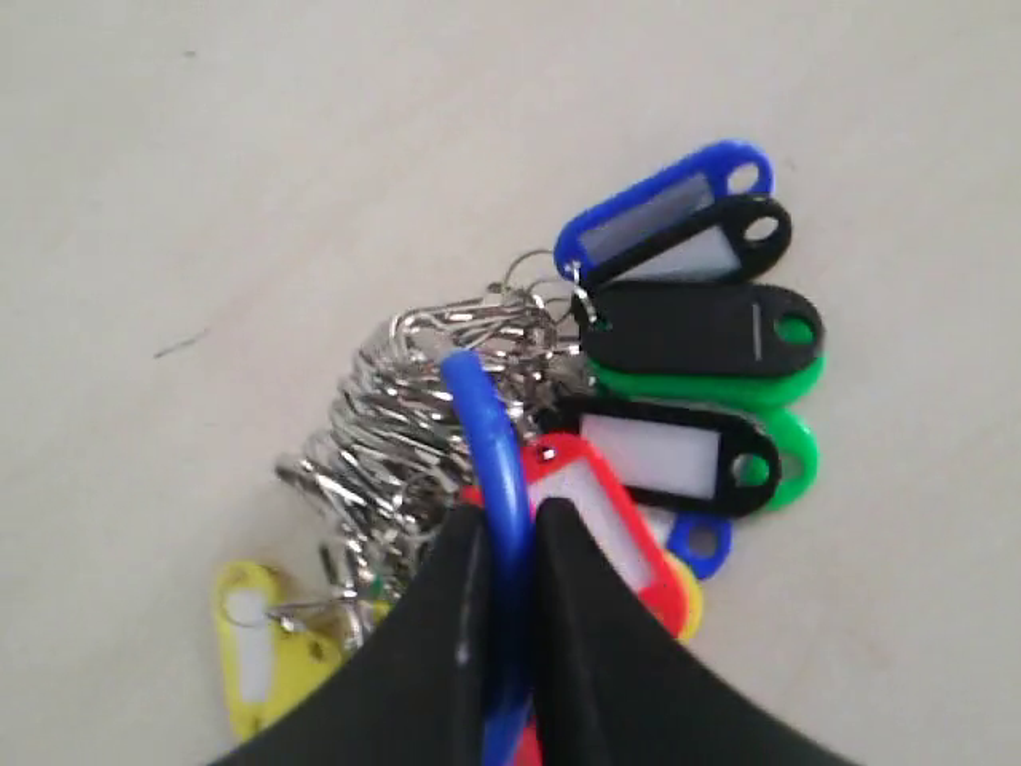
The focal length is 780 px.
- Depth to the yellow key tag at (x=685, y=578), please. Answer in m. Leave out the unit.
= 0.153
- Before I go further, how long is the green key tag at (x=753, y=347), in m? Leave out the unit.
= 0.044
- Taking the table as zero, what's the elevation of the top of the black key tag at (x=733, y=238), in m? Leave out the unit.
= 0.018
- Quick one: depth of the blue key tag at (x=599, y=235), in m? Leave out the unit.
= 0.169
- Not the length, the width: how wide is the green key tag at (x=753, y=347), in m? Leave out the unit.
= 0.022
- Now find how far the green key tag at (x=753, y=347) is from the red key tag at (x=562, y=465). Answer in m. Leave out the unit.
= 0.041
